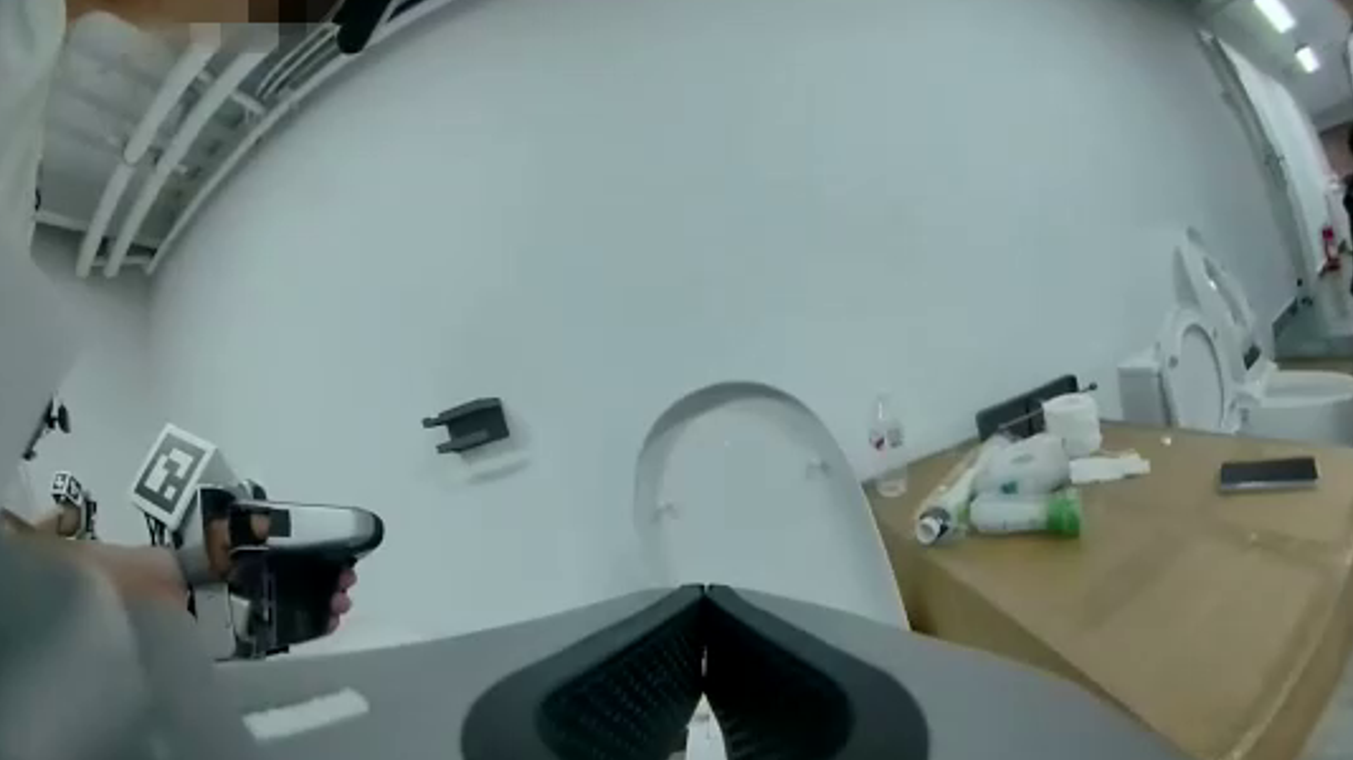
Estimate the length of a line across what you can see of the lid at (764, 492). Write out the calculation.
True span ≈ 37.2 cm
Opposite edges: (634, 469), (869, 511)
Span in the image = √((869 - 634)² + (511 - 469)²) = 239 px
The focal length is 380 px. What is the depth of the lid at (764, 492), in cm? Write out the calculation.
Depth = focal length · true span / span in the image = 380 · 37.2 / 239 = 59.1 cm
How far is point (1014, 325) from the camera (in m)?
0.829
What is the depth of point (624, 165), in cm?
81.7
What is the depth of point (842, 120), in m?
0.813
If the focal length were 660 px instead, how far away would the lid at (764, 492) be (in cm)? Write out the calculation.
Depth = focal length · true span / span in the image = 660 · 37.2 / 239 = 102.7 cm
